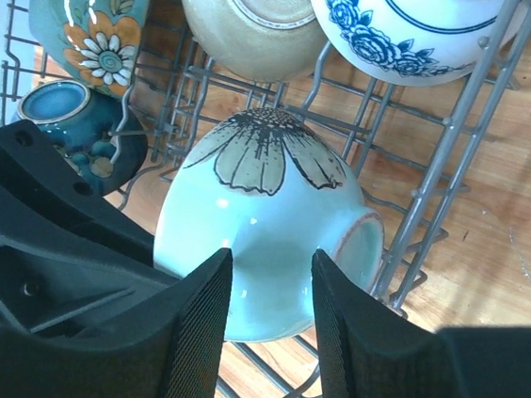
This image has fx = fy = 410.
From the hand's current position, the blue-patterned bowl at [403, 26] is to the right.
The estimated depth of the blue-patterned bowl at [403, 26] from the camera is 17.0 centimeters.
